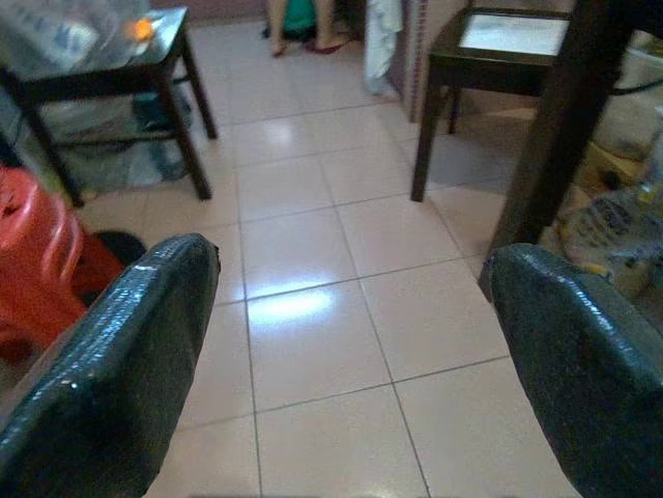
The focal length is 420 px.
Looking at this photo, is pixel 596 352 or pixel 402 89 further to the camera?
pixel 402 89

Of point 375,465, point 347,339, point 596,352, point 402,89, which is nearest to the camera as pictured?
point 596,352

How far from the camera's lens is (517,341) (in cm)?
8.9

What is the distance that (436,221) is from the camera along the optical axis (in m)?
1.122

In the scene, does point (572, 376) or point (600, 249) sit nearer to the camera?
point (572, 376)

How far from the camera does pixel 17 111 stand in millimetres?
997

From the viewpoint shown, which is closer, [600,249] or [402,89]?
[600,249]

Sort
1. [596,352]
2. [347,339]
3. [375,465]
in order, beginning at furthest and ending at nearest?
[347,339] → [375,465] → [596,352]

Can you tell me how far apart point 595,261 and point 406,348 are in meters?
0.466

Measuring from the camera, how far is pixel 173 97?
1.005 metres

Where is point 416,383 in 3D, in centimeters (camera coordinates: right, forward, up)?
(16.7, 82.9, -27.1)

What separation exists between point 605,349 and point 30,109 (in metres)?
1.226

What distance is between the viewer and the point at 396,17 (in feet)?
4.458

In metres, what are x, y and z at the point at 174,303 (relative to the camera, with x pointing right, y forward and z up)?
(-0.028, 0.074, -0.010)

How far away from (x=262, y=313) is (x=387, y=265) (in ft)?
1.054

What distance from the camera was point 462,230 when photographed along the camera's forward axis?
1.093m

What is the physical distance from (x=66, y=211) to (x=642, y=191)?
1036 mm

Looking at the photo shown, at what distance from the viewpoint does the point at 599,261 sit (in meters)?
0.921

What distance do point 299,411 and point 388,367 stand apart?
7.73 inches

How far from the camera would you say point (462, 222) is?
111.4 cm

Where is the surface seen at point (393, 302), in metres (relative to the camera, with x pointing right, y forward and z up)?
(0.138, 0.957, -0.129)

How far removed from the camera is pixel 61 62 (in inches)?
35.75

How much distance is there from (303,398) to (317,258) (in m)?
0.351
